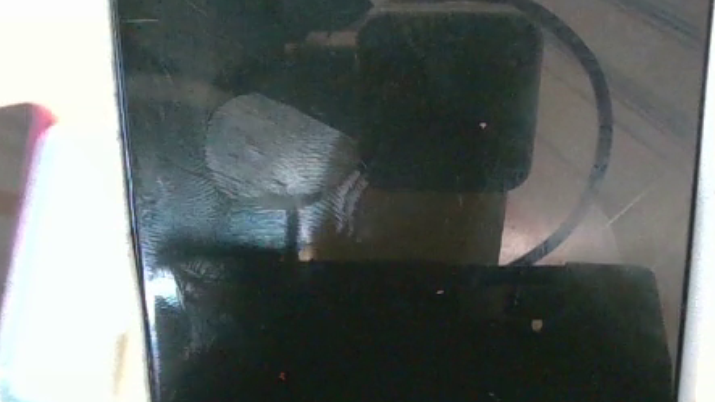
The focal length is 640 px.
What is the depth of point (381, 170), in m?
0.076
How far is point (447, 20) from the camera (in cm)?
7.3
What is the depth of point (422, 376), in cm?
8.0
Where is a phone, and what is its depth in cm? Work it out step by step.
Location: (410, 94)
Opposite edges: (136, 256), (688, 256)
Size in the image = 688 - 136 = 552 px
Physical size ≈ 6.8 cm
Depth = focal length * physical size / size in the image = 640 * 6.8 / 552 = 7.9 cm
